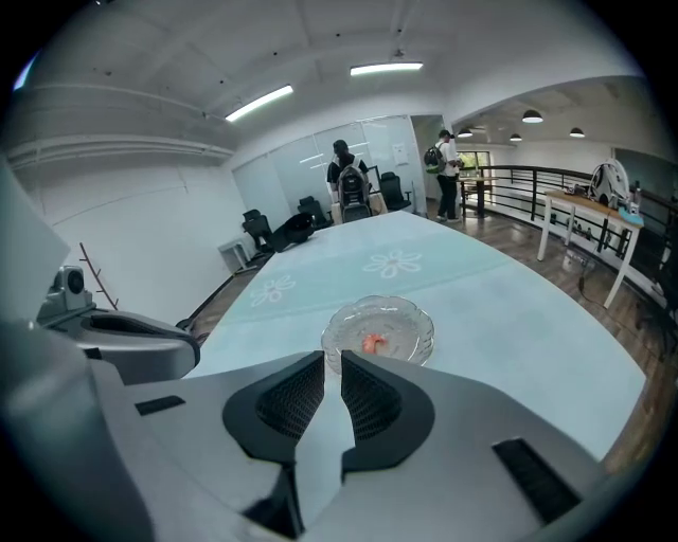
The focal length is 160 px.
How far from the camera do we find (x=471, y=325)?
19.3cm

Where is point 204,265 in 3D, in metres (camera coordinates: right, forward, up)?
(-2.390, 2.388, 0.108)

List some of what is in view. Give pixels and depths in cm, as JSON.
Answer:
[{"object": "shrimp", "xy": [371, 342], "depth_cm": 22.2}, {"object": "plate", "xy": [349, 325], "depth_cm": 26.1}]

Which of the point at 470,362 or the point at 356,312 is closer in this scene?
the point at 470,362

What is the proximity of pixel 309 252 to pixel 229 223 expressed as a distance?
3487 mm

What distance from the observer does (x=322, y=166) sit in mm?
3041

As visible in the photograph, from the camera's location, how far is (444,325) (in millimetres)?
213

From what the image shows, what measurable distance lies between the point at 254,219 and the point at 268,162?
1.612 meters

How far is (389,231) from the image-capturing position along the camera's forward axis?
25.91 inches

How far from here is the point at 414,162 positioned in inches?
115.09

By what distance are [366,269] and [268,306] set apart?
0.279 metres

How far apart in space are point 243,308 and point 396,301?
41.7 cm

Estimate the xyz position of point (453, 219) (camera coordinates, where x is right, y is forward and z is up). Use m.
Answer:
(2.249, 2.643, 1.005)

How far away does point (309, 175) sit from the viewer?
312.4 cm

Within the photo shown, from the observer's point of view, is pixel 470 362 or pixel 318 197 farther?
pixel 318 197

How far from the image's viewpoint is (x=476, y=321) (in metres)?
0.196

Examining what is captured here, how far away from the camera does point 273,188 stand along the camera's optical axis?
3262 millimetres

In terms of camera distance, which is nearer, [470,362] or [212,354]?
[470,362]
